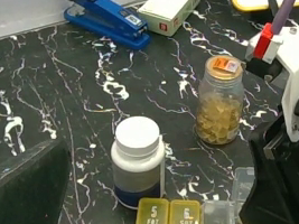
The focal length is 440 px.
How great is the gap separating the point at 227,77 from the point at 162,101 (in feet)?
0.43

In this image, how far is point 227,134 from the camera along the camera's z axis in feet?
1.60

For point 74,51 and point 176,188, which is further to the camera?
point 74,51

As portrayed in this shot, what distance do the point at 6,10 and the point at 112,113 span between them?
26.3 cm

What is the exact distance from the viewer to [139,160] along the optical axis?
39.5 centimetres

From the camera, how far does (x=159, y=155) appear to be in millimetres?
403

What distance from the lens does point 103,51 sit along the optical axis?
632 millimetres

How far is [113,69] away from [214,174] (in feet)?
0.71

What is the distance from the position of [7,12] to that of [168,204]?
417mm

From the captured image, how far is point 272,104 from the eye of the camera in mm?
546

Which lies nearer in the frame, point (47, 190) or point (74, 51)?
point (47, 190)

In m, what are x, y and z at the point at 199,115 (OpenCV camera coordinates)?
(0.057, 0.004, 0.489)

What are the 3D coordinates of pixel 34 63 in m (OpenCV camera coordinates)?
(-0.154, -0.066, 0.613)

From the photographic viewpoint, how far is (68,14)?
26.93 inches

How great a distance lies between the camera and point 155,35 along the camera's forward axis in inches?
25.97

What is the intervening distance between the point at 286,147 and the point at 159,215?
0.16 m

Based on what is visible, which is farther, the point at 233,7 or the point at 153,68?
the point at 233,7

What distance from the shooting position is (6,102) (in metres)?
0.56

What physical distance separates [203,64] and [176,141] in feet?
0.49

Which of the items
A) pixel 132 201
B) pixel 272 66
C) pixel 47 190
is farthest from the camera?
pixel 132 201

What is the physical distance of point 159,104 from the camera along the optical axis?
21.65 inches

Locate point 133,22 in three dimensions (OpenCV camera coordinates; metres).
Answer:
(-0.021, -0.125, 0.619)

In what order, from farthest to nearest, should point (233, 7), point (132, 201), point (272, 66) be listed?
point (233, 7) > point (132, 201) > point (272, 66)
